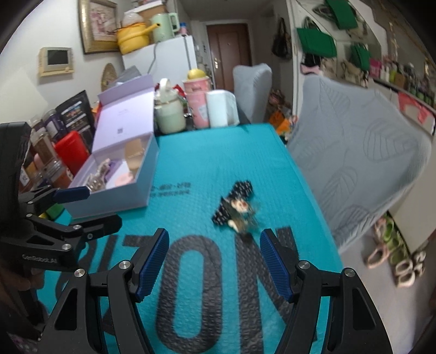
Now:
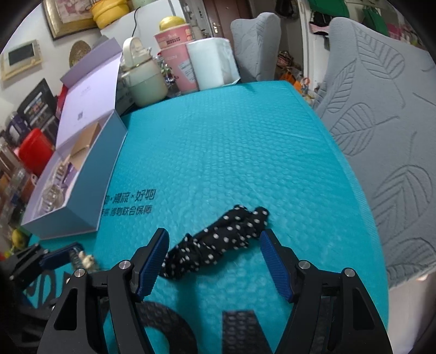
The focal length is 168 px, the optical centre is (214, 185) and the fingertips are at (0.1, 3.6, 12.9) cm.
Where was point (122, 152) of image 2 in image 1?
[158, 162]
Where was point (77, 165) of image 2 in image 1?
[133, 165]
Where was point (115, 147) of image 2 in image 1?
[154, 159]
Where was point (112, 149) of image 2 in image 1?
[153, 159]
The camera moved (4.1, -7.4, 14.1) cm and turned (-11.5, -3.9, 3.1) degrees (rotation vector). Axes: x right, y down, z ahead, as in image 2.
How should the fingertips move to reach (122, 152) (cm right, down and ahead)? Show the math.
Match in image 1: (158, 162)
Lens distortion: too large to triangulate
Estimated depth ≈ 25.8 cm
Right of the camera ≈ -16.1 cm
Down from the camera ≈ -5.9 cm
From the fingertips = (right, down, depth) - fingertips = (-16.1, -5.9, 25.8) - (0.1, 3.6, 12.9) = (-16.2, -9.5, 12.9) cm
Would the fingertips close on that exact spot? no
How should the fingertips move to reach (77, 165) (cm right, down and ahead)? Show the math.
Match in image 1: (133, 165)
Lens distortion: too large to triangulate
Estimated depth ≈ 19.7 cm
Right of the camera ≈ -21.4 cm
Down from the camera ≈ -3.2 cm
From the fingertips = (right, down, depth) - fingertips = (-21.4, -3.2, 19.7) - (0.1, 3.6, 12.9) = (-21.5, -6.8, 6.8) cm
Would the fingertips close on that exact spot? no
